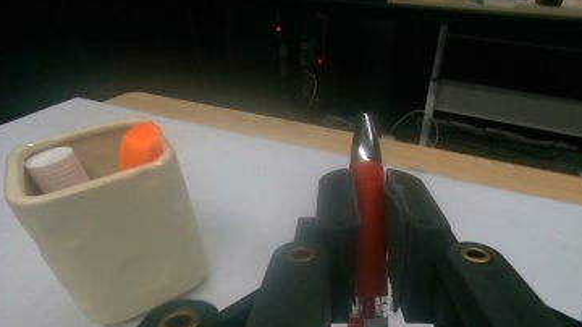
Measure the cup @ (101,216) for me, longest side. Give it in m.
0.125
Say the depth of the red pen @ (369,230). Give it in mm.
94
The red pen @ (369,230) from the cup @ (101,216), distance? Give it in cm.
16.3
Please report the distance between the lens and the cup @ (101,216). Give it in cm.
18.6
